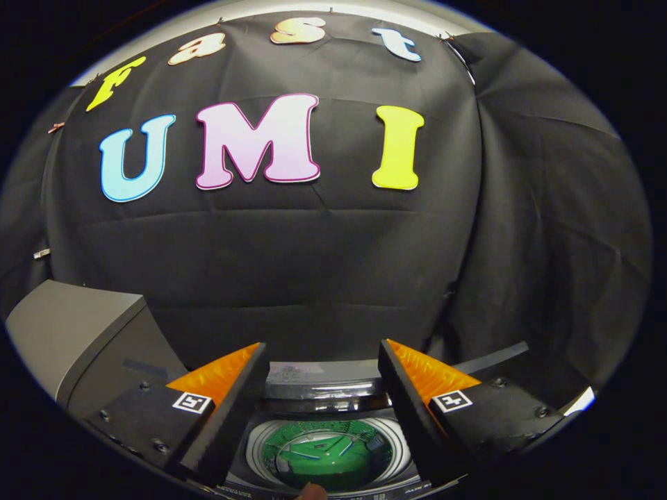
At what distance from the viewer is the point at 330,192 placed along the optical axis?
60.6 cm

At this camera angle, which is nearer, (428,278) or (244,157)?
(244,157)

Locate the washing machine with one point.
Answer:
(328, 399)

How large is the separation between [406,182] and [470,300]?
0.522 meters

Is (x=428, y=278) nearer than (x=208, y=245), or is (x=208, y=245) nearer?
(x=208, y=245)

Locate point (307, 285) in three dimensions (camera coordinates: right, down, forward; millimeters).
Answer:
(-77, 119, 667)

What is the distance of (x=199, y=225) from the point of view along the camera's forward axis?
1.870 feet

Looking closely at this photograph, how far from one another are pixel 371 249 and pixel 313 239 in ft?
0.570

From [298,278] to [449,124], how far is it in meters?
0.768

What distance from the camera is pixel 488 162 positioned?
1.955ft

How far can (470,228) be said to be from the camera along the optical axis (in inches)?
27.61

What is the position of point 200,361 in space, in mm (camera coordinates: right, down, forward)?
(-529, 506, 689)

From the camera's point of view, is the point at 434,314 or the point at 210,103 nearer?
the point at 210,103

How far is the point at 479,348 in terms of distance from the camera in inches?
24.63

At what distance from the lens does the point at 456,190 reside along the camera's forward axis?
25.75 inches

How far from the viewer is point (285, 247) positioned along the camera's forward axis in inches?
24.71

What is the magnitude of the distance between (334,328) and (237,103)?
2.863 ft

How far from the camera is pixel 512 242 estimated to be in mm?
559

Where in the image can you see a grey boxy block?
(77,334)
